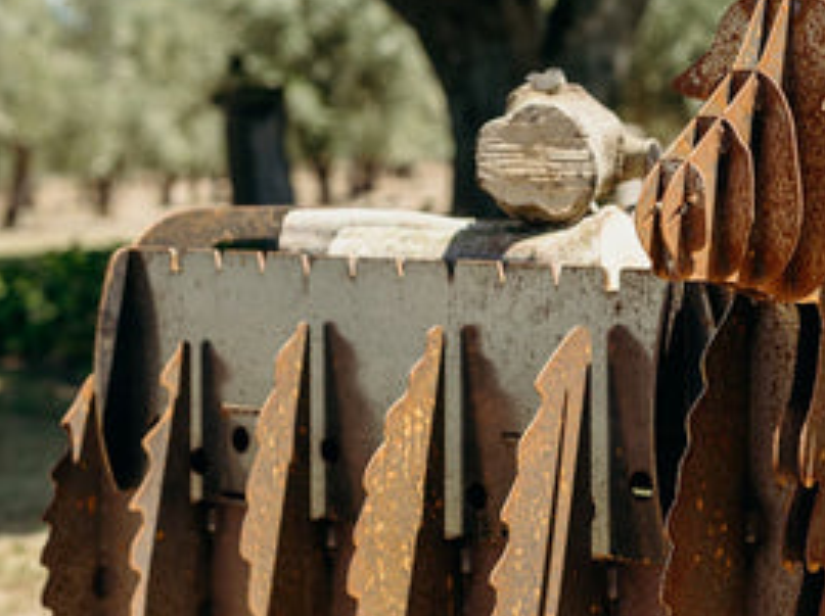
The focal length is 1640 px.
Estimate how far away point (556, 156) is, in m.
2.232
